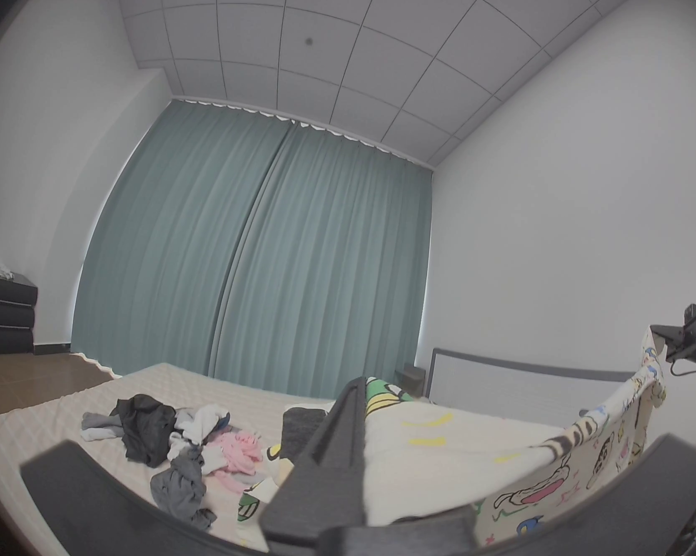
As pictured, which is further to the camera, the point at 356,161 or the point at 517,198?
the point at 356,161

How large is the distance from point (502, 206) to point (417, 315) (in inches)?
48.00

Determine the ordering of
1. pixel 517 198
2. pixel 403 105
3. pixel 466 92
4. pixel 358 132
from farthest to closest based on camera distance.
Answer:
pixel 358 132 → pixel 403 105 → pixel 466 92 → pixel 517 198

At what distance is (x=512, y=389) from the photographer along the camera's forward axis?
87.6cm

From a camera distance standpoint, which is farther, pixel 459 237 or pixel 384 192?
pixel 384 192

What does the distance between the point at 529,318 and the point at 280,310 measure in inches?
66.36

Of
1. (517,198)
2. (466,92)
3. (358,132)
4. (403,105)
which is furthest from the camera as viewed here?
(358,132)

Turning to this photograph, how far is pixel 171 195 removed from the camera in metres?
1.58

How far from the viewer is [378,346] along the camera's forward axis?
6.062 ft

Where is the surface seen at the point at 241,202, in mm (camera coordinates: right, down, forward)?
(-938, -646, 1733)

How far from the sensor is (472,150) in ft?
5.44

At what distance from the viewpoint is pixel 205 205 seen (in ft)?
5.42

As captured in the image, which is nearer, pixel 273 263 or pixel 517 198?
pixel 517 198

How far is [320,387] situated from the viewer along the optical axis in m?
1.66

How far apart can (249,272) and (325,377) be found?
1.04m

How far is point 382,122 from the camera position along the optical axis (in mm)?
1885

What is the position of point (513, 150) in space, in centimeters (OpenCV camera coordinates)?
(119.8, -93.4, 115.4)

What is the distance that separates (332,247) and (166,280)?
1.44 meters

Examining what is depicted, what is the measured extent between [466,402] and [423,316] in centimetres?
93.2

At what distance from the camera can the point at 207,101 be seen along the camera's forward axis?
1.77 meters

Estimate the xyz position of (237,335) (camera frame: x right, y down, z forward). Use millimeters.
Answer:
(-862, 450, 1574)

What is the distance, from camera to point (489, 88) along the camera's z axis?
46.13 inches

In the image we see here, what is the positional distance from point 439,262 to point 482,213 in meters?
0.61
